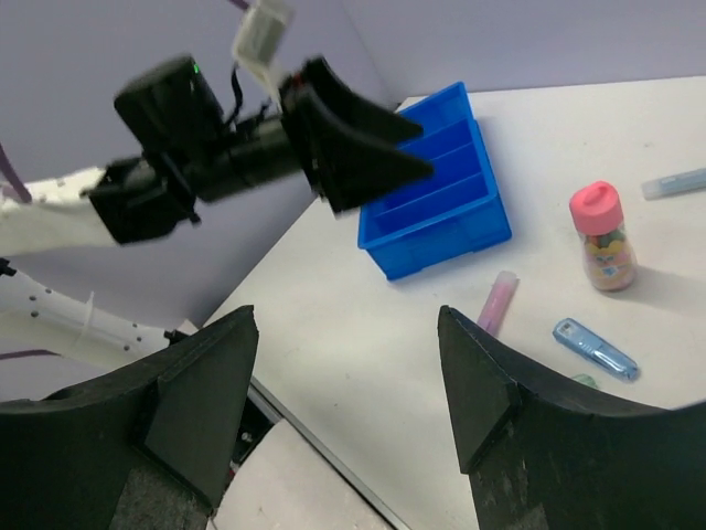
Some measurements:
### What's the approach-axis offset to the pink-capped bottle at pixel 594,204 from the fingertips?
[A] 120.1 cm
[B] 21.0 cm
[C] 37.5 cm
[D] 67.1 cm
B

### For alignment with the pink-capped bottle at pixel 594,204, is a rightward move of the end effector required?
[A] Yes
[B] No
A

